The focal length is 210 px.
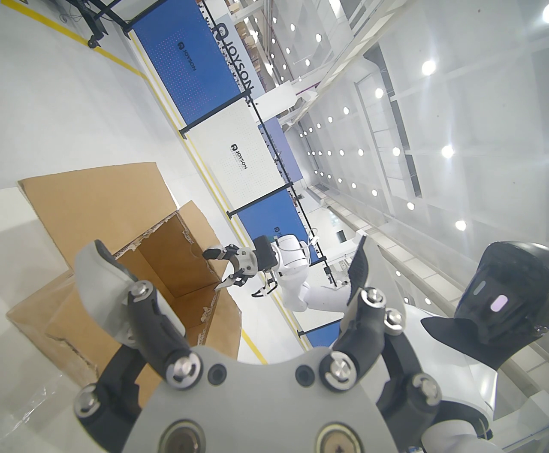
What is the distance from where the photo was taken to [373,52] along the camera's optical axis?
494.3 cm

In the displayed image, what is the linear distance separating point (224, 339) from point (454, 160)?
19.485ft

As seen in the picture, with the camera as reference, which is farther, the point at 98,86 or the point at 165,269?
the point at 98,86

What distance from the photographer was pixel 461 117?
146.06 inches

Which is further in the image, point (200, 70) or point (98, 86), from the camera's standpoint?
point (200, 70)

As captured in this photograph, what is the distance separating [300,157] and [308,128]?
1118mm

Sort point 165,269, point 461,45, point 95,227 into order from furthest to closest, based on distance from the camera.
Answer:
point 461,45, point 165,269, point 95,227

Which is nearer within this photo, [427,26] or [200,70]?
[200,70]

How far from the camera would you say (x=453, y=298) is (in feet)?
15.63

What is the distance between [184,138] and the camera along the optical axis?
2.93m

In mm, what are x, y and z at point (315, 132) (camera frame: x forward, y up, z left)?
(7882, 3799, -2069)

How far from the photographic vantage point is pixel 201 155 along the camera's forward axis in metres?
3.03

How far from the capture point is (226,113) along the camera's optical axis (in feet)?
9.15

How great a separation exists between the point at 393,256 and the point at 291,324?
4.42m

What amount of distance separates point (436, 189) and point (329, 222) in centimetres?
344.6

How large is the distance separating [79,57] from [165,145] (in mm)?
1023

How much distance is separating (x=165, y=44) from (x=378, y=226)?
25.366 feet

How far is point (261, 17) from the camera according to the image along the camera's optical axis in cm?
616.9

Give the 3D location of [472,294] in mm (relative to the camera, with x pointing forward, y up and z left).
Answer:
(422, -142, -464)

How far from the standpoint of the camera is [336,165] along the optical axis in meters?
8.25

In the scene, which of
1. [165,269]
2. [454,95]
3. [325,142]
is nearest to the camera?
[165,269]

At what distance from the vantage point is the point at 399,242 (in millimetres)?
6684

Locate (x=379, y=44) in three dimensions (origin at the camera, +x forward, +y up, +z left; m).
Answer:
(4.603, 4.459, -2.810)
